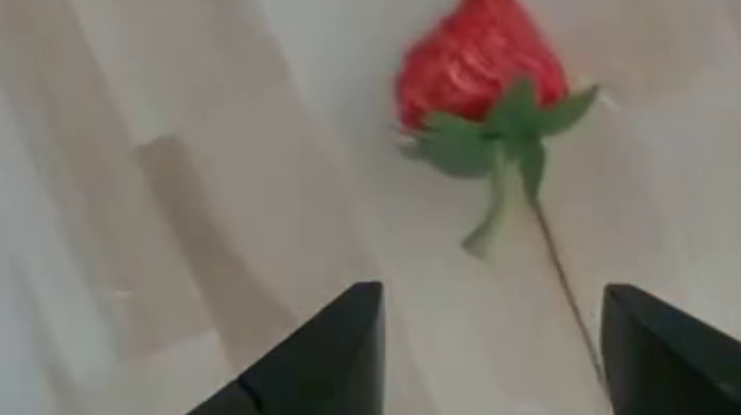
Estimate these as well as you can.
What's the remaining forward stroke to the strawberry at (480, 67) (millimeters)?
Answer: Approximately 34 mm.
